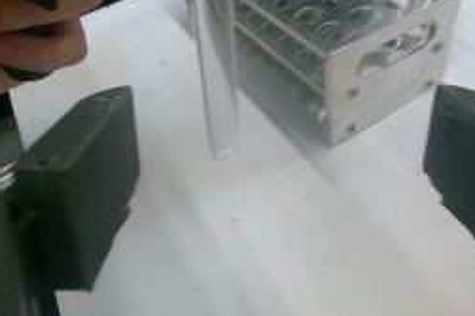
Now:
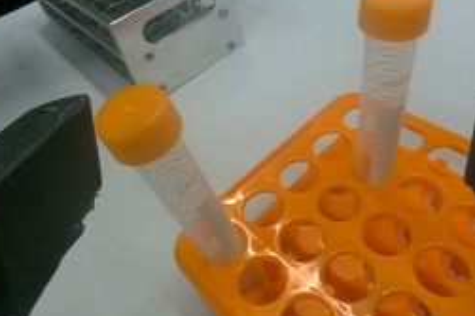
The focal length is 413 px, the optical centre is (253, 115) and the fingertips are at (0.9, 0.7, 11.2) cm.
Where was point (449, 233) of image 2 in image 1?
out of view
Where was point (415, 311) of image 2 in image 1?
out of view
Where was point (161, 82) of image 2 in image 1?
[353, 121]
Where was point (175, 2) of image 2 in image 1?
[400, 32]
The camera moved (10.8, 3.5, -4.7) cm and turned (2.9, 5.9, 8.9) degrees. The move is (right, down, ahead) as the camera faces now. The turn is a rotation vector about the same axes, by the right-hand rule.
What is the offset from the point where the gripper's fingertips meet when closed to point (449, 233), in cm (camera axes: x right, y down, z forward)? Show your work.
In image 1: out of view, so can't triangulate
Depth: about 15.0 cm
Right of the camera = (x - centre x) * depth / focal length = (449 - 253) * 15.0 / 413 = 7.1 cm
Down from the camera = (y - centre y) * depth / focal length = (233 - 115) * 15.0 / 413 = 4.3 cm
Offset = (right, down, depth) - fingertips = (7.1, 4.3, 15.0) - (0.9, 0.7, 11.2) = (6.2, 3.6, 3.8) cm
Is that point where the fingertips would close? no
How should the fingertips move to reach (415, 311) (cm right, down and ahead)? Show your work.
In image 1: out of view, so can't triangulate
Depth: about 13.7 cm
Right of the camera = (x - centre x) * depth / focal length = (415 - 253) * 13.7 / 413 = 5.4 cm
Down from the camera = (y - centre y) * depth / focal length = (311 - 115) * 13.7 / 413 = 6.5 cm
Offset = (right, down, depth) - fingertips = (5.4, 6.5, 13.7) - (0.9, 0.7, 11.2) = (4.5, 5.8, 2.5) cm
Is that point where the fingertips would close? no
